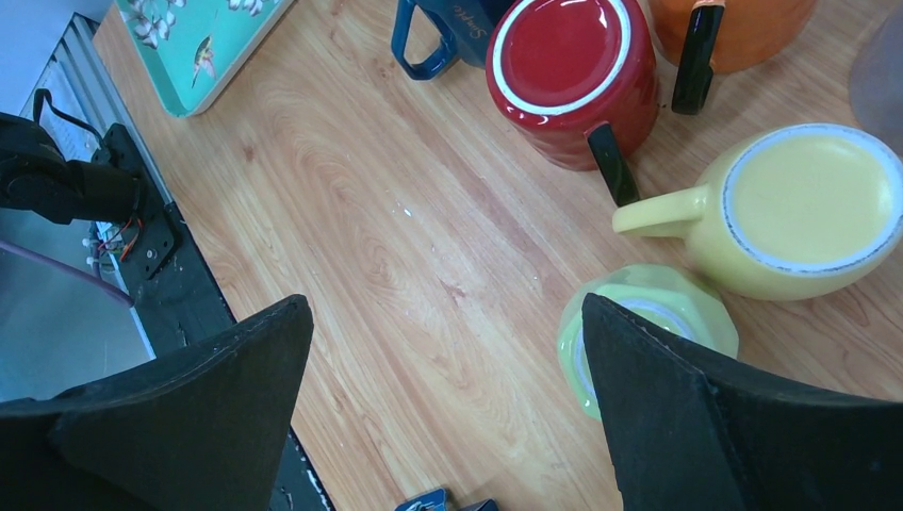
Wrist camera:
Suppose the gripper grabbed at its current spot and missed the red mug at (572, 80); from the camera's view, was the red mug at (572, 80) to the left or right of the miss?

Right

With y measured upward from the image's bottom edge, is the y of the red mug at (572, 80) greater than the y of the yellow mug at (785, 220)?

Yes

Does the right side of the frame lie nearer to the yellow mug at (785, 220) than the left side does?

Yes

Treating the picture as a map oriented with north at the top, which is further south: the red mug at (572, 80) or the yellow mug at (785, 220)?

The yellow mug

If a person described the yellow mug at (785, 220) as being to the left of the red mug at (572, 80) here, did they get it right?

No

